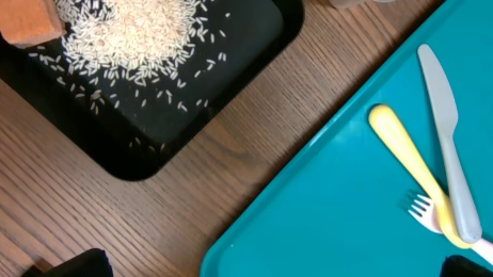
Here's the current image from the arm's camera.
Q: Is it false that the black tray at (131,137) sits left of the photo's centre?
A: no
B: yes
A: A: no
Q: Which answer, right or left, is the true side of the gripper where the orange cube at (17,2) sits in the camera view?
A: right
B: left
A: B: left
